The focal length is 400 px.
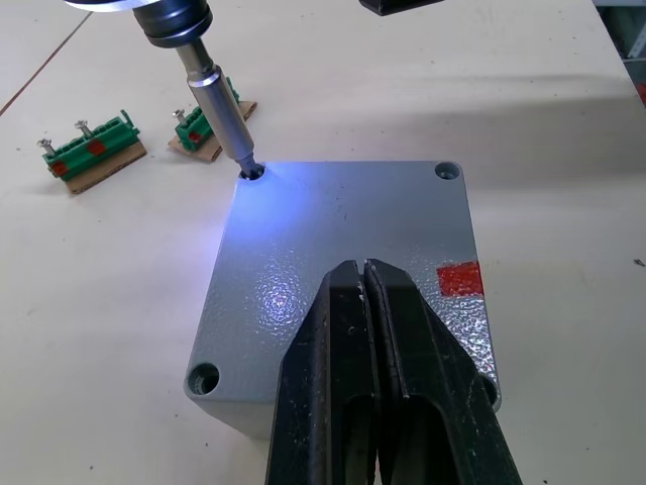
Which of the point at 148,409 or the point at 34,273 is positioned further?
the point at 34,273

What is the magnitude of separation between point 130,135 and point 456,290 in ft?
0.646

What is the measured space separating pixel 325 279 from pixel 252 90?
0.654 ft

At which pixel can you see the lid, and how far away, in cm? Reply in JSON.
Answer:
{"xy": [328, 222], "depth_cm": 12.0}

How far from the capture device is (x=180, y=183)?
21.1 cm

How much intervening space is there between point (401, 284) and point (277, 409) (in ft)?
0.119

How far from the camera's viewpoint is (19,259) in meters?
0.192

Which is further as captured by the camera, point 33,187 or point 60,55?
point 60,55

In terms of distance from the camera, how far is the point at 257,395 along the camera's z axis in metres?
0.092

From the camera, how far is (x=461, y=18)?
0.944ft

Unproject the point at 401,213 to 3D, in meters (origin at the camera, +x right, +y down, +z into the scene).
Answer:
(0.023, -0.008, 0.121)

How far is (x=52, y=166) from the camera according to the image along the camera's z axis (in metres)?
0.202

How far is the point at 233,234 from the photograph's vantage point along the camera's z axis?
0.119 meters

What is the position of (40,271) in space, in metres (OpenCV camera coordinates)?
(-0.135, 0.015, 0.187)

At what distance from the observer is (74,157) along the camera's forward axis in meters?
0.206

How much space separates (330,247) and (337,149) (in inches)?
4.50

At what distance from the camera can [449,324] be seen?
9.9 cm

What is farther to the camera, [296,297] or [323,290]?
[296,297]
